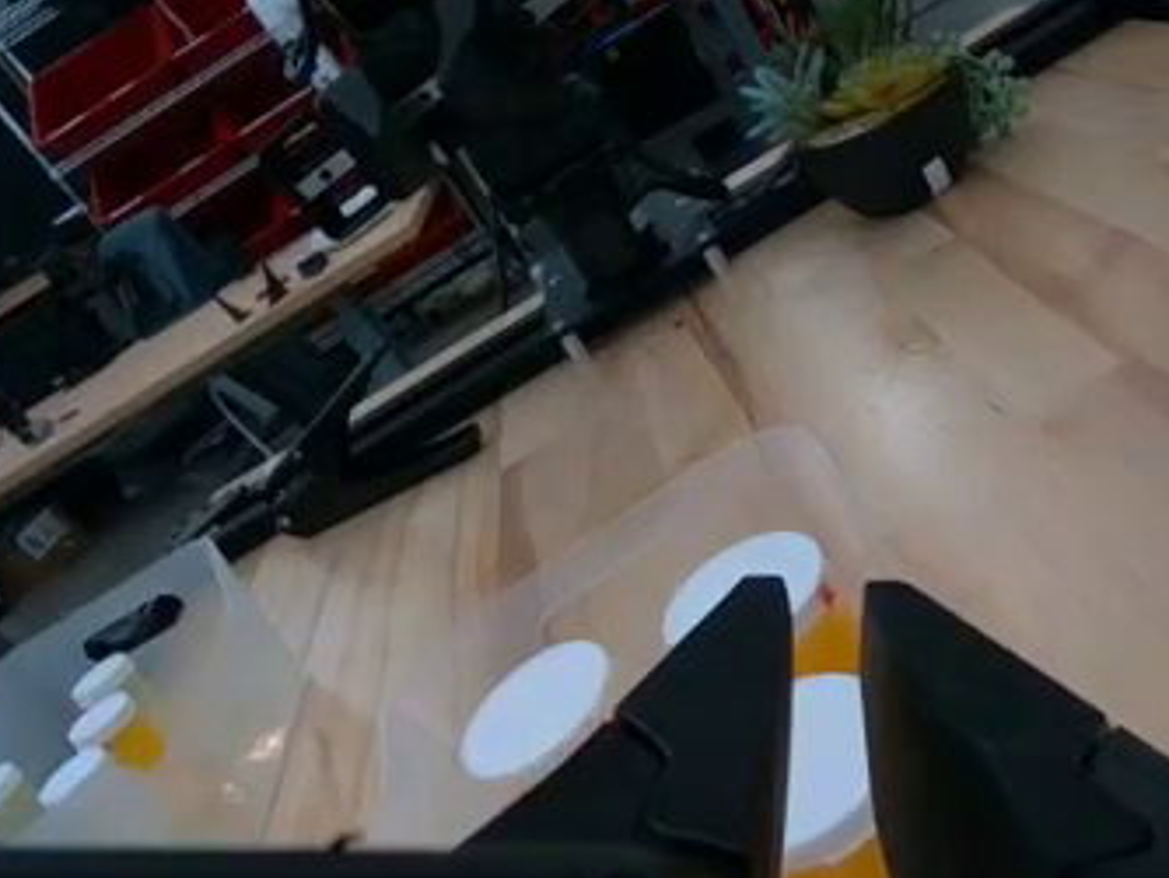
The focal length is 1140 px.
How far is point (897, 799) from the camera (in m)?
0.091
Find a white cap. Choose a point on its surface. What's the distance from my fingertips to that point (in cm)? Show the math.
Where the fingertips would meet: at (846, 644), depth ≈ 11.0 cm
White cap: at (540, 711), depth ≈ 28.9 cm
Forward = object depth - fingertip depth = 28.9 - 11.0 = 17.9 cm
Right of the fingertips ≈ -6.1 cm
Down from the fingertips ≈ 4.9 cm
Straight-line distance = sqrt(forward^2 + right^2 + down^2) = sqrt(17.9^2 + (-6.1)^2 + 4.9^2) = 19.5 cm
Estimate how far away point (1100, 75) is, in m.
0.664
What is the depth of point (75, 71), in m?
3.454
